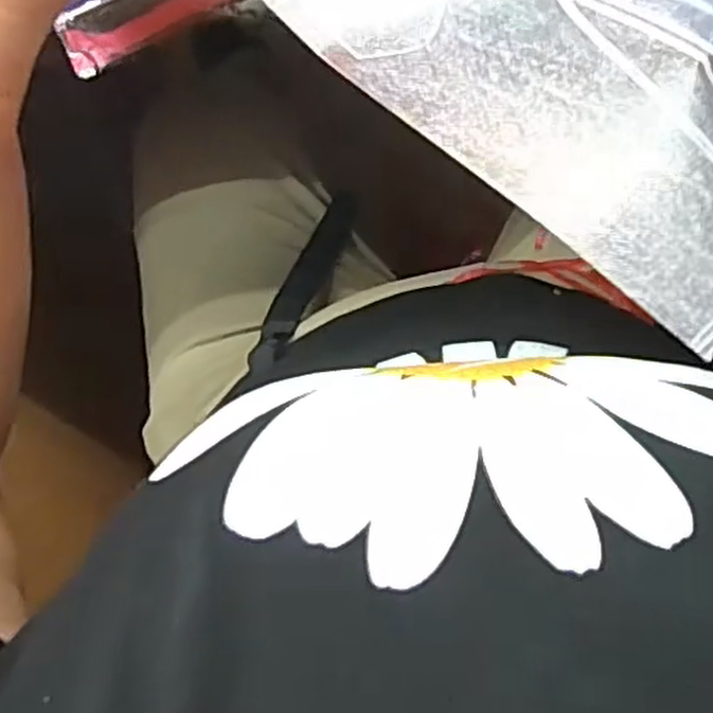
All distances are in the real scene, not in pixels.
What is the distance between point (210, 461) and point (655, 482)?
124 millimetres

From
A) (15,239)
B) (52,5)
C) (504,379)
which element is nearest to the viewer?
(504,379)

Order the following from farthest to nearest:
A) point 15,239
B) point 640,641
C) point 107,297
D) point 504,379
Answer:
point 107,297
point 15,239
point 504,379
point 640,641

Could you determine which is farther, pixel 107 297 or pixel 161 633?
pixel 107 297

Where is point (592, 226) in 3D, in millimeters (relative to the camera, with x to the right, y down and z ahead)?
(83, -46, 272)

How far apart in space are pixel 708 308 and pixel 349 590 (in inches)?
5.81

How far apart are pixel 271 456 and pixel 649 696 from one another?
0.370 ft

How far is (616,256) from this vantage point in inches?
10.58

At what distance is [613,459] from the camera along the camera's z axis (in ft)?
0.75

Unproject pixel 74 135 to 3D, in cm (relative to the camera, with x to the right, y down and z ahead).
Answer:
(-22.3, -18.0, 64.7)

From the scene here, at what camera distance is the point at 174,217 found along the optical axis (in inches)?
25.09

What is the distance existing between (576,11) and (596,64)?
36 millimetres

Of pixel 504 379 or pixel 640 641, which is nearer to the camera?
pixel 640 641

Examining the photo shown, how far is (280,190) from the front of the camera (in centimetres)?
63.0

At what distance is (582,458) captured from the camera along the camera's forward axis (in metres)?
0.23

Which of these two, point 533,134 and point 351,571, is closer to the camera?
point 351,571

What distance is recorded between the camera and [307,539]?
22.0 cm

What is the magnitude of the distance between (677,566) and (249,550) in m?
0.11

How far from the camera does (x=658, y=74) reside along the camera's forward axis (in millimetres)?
287

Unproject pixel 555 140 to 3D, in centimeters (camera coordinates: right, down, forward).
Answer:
(7.5, -8.1, 28.7)

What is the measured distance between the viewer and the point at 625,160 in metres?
0.28

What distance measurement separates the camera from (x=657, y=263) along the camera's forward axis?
26.7 centimetres
